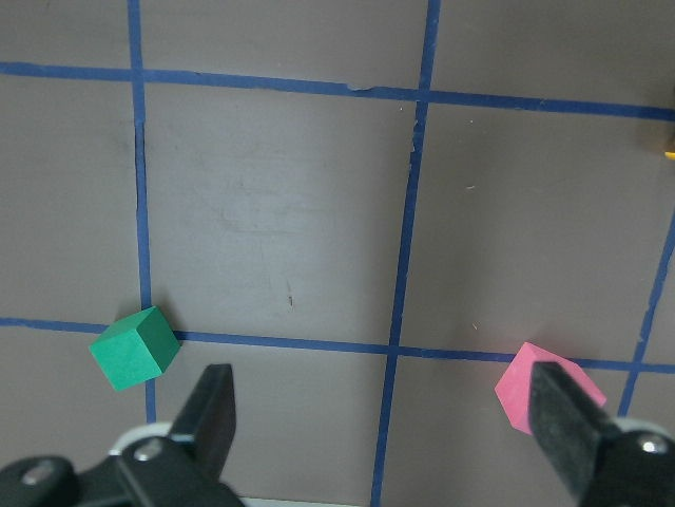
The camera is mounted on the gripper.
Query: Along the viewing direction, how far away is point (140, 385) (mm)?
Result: 495 millimeters
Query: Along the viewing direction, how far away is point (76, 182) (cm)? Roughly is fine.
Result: 43 centimeters
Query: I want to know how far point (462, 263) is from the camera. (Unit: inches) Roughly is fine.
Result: 18 inches
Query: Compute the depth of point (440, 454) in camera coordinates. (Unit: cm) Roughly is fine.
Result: 52 centimeters
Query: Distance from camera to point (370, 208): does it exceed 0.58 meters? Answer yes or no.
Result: no
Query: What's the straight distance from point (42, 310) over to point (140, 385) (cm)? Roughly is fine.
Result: 12 centimeters
